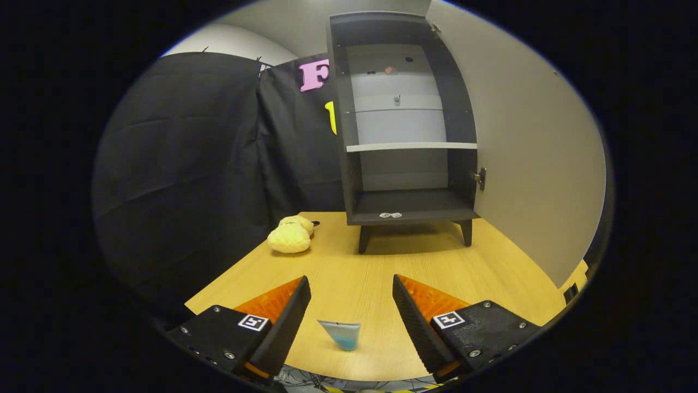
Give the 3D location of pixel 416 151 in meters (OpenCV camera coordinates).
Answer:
(0.070, -0.066, 0.182)

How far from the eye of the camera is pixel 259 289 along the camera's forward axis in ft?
0.371

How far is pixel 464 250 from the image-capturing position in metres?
0.130

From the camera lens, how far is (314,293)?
0.110 meters

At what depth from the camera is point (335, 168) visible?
0.952 ft

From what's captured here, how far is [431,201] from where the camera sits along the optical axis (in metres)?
0.155

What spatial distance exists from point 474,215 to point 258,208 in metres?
0.315

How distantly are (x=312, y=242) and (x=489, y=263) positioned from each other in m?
0.170

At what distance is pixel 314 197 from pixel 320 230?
4.34 inches

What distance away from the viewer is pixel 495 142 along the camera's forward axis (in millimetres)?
79

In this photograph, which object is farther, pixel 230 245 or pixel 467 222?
pixel 230 245

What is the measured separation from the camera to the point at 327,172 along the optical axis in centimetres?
29.3

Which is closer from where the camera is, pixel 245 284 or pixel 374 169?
pixel 245 284

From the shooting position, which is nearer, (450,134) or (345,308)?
(345,308)

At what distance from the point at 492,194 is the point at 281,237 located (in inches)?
6.89

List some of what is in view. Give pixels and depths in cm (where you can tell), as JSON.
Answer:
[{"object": "yellow plush toy", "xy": [290, 234], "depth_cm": 15.5}, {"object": "small blue-and-white tube", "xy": [341, 334]}, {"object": "wooden table", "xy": [491, 272], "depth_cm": 9.4}, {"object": "dark cabinet", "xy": [404, 126], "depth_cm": 17.8}, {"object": "white shelf", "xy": [411, 146], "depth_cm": 11.2}]

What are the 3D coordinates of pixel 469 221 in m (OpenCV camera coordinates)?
(0.098, 0.018, 0.128)

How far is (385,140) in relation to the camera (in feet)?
0.616
